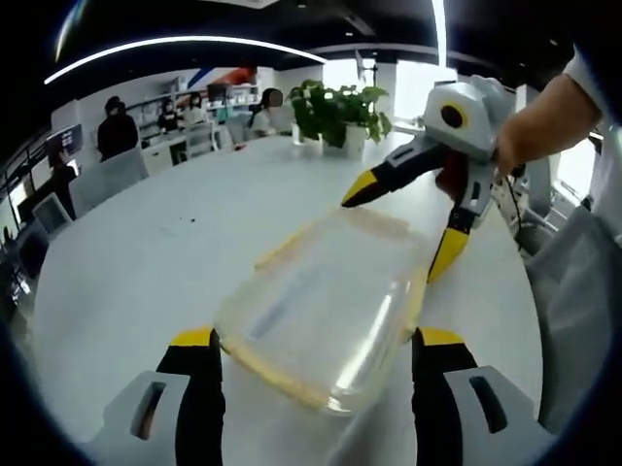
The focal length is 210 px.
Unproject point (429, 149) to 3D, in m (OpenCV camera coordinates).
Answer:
(0.119, -0.089, 0.182)

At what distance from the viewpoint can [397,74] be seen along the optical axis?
382.0 centimetres

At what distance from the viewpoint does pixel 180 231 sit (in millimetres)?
309

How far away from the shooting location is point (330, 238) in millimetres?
242

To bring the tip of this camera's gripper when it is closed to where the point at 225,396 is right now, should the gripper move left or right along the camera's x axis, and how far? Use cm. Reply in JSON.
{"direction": "left", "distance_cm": 7.1}

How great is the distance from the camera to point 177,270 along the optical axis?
0.761ft

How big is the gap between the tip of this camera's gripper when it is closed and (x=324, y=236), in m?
0.13

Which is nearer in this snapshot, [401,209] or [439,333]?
[439,333]

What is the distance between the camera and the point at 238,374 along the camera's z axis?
135mm

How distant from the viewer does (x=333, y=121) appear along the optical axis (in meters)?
0.61

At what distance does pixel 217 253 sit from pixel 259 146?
0.79 metres

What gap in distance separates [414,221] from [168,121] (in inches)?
182.78

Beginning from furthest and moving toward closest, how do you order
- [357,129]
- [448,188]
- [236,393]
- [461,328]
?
[357,129] → [448,188] → [461,328] → [236,393]

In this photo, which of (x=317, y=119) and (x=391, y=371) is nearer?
(x=391, y=371)

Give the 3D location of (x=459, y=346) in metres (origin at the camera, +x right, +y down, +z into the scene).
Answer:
(0.066, 0.052, 0.068)

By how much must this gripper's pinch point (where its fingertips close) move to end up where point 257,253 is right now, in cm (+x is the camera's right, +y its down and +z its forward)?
(-7.6, -2.4, 14.2)

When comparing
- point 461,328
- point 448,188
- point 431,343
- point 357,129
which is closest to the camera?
point 431,343

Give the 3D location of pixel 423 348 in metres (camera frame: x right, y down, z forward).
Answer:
(0.050, 0.053, 0.076)

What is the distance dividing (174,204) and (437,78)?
5.81m

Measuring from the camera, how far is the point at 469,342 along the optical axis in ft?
0.48

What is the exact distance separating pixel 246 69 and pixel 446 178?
6396mm

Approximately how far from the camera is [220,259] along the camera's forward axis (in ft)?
0.84

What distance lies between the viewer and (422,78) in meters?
3.54

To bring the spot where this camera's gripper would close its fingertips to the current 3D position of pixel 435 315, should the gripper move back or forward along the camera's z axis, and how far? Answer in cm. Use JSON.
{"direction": "forward", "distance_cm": 5.7}

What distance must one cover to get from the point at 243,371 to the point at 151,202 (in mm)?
523

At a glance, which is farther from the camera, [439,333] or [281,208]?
[281,208]

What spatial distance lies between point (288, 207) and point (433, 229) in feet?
0.87
